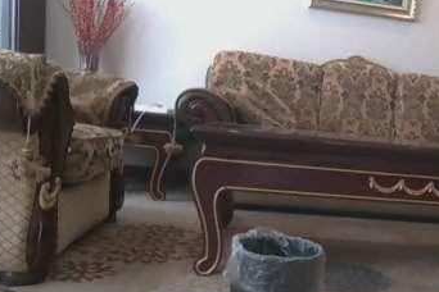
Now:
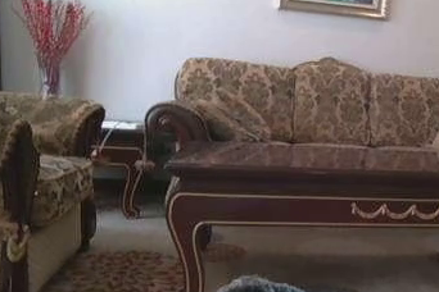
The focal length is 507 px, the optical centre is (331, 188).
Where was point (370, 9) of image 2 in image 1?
[399, 10]
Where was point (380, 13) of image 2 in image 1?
[409, 14]
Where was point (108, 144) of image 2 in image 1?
[139, 126]
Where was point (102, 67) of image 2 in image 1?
[138, 58]
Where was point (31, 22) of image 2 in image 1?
[75, 12]
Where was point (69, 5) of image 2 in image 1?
out of view
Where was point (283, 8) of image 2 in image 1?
[313, 7]
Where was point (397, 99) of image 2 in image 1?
[422, 98]
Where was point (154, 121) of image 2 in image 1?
[184, 105]
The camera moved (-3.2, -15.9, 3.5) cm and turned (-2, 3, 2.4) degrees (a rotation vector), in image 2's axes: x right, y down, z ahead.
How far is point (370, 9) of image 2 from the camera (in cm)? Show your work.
In image 1: (399, 10)
Lens distortion: small
With the camera's turn undone = (399, 10) rotated by (2, -3, -2.4) degrees = (365, -11)
Parallax in y = -11 − 9 = -20 px
Pixels from centre = -11 − 188 = -199 px
Depth = (focal length × move down − pixels from centre × move ahead) ÷ parallax = (507 × (-15.9) − (-199) × 3.5) ÷ (-20) = (-8061.3 − (-696.5)) ÷ (-20) = -7364.8 ÷ (-20) = 368.2 cm
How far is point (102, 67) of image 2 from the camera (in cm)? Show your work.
In image 1: (138, 58)
Lens distortion: small
With the camera's turn undone = (138, 58) rotated by (2, -3, -2.4) degrees = (99, 45)
Parallax in y = 45 − 67 = -22 px
Pixels from centre = 45 − 188 = -143 px
Depth = (focal length × move down − pixels from centre × move ahead) ÷ parallax = (507 × (-15.9) − (-143) × 3.5) ÷ (-22) = (-8061.3 − (-500.5)) ÷ (-22) = -7560.8 ÷ (-22) = 343.7 cm
